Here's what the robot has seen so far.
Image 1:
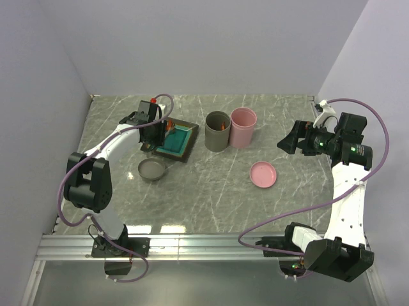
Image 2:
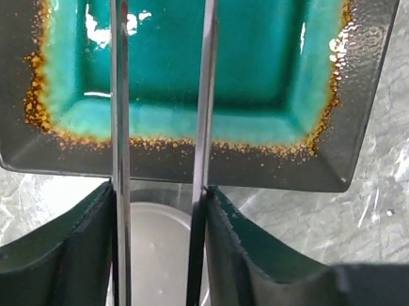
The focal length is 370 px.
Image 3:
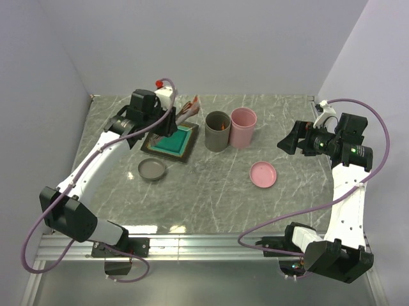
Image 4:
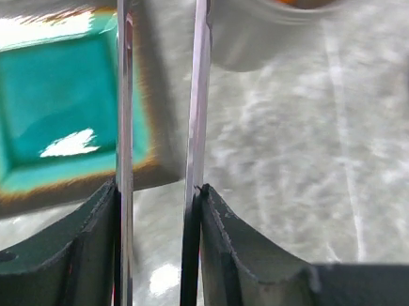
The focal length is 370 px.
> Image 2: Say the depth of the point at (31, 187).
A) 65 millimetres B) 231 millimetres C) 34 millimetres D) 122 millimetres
B
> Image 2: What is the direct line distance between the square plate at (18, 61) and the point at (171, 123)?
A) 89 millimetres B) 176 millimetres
A
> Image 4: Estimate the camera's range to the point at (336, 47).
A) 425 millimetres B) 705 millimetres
A
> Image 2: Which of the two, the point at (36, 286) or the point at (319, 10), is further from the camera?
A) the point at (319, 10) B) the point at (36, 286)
A
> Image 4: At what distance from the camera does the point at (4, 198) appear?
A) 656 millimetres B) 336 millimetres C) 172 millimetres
B
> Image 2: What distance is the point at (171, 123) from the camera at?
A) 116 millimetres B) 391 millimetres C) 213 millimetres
C
